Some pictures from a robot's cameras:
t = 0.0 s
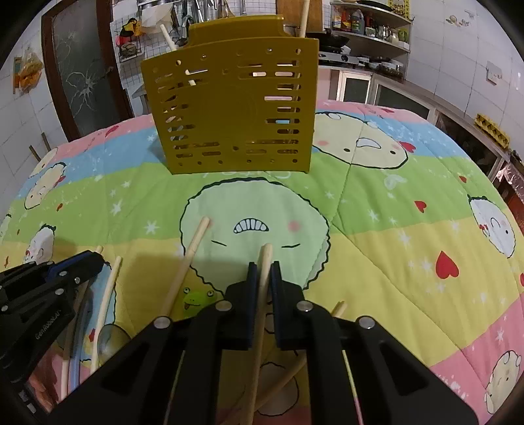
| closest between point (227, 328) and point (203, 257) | point (227, 328) |
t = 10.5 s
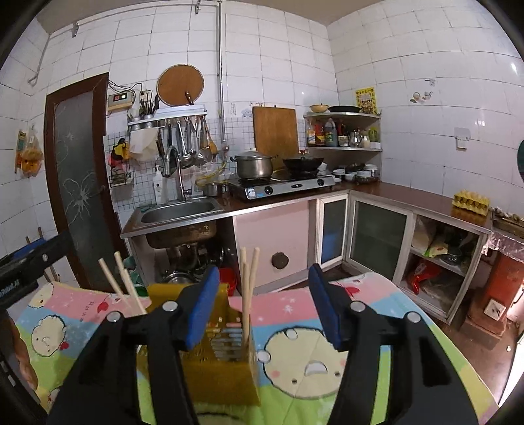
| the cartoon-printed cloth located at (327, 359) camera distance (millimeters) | 237 |
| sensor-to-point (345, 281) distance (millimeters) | 423 |
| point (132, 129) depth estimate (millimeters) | 1078 |
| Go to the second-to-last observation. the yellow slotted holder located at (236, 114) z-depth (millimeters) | 158 |
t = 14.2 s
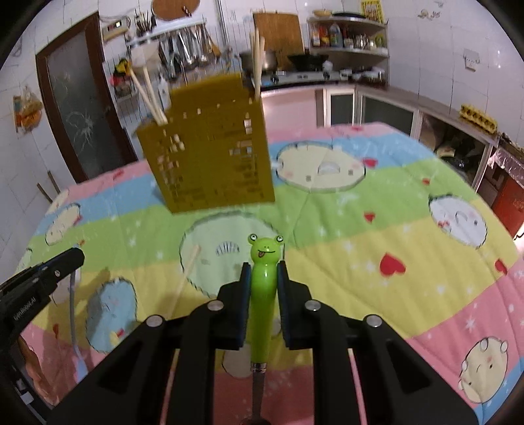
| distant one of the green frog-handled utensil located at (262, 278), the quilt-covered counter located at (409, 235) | quilt-covered counter |
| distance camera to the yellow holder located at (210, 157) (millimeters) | 218 |
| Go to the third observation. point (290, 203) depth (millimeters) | 248 |
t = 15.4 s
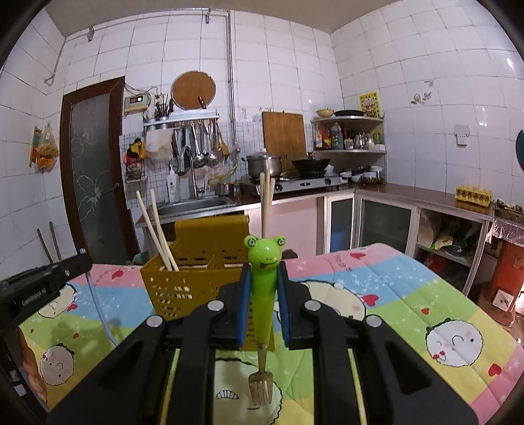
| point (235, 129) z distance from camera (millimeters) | 1548 |
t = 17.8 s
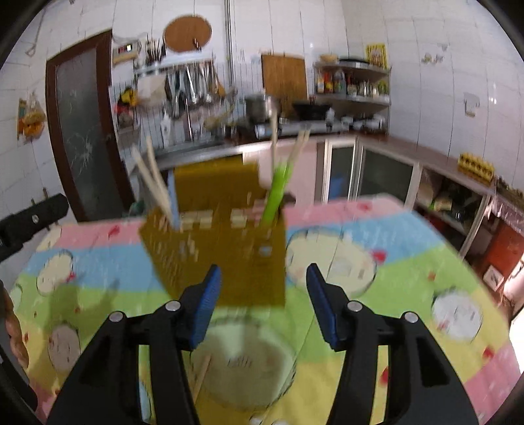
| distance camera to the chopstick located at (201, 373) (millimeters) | 159 |
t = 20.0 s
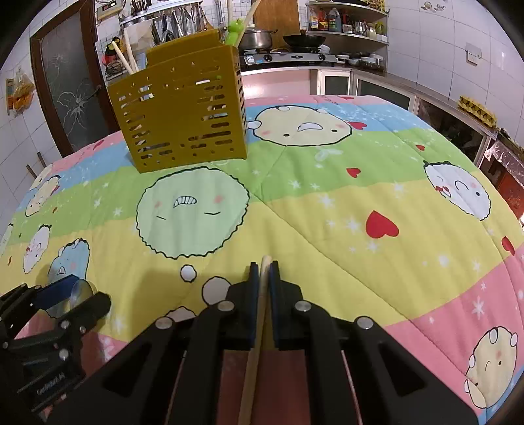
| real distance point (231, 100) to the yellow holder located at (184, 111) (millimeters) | 53 |
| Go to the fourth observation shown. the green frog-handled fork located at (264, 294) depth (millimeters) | 107 |
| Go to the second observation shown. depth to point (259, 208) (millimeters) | 1109 |
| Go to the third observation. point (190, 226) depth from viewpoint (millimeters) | 241 |
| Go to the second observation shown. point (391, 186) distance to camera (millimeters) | 1511 |
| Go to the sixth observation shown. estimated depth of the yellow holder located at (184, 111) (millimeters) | 182 |
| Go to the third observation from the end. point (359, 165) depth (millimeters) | 1955 |
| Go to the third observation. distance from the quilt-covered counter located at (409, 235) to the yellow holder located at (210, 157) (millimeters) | 238 |
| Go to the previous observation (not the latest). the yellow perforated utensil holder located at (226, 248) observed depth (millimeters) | 187 |
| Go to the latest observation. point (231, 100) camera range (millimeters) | 178 |
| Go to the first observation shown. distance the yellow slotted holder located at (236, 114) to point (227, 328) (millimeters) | 158 |
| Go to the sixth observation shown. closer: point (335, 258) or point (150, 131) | point (335, 258) |
